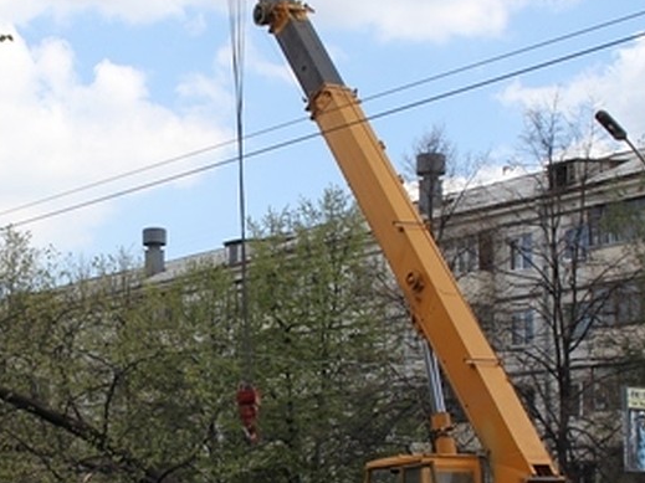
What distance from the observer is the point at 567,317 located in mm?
38122

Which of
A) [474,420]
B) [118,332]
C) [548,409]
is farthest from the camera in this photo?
[548,409]

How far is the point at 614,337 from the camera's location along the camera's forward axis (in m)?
37.9

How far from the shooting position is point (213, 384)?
109ft

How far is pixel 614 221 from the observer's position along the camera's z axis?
37.0 m

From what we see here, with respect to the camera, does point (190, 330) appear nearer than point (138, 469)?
No

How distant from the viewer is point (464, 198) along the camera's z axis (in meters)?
43.8

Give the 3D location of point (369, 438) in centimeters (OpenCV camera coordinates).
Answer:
(112, 471, 3777)

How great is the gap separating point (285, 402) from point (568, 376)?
25.6ft

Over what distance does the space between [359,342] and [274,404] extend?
282 cm

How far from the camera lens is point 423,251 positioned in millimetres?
17917

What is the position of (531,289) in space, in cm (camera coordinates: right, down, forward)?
(515, 121, 3985)

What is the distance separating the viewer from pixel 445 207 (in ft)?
137

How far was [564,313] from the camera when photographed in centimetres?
3822

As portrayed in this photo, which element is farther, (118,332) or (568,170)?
(568,170)

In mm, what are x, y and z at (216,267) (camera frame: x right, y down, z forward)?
(-3106, 765, 46545)

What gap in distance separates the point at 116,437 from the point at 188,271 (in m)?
29.7

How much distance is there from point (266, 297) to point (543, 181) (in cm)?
809

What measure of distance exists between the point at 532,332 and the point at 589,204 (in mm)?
3531

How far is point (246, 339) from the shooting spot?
974 inches

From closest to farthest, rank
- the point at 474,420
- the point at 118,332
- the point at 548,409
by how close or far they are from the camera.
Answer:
the point at 474,420, the point at 118,332, the point at 548,409

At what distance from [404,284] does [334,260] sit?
24.8 metres
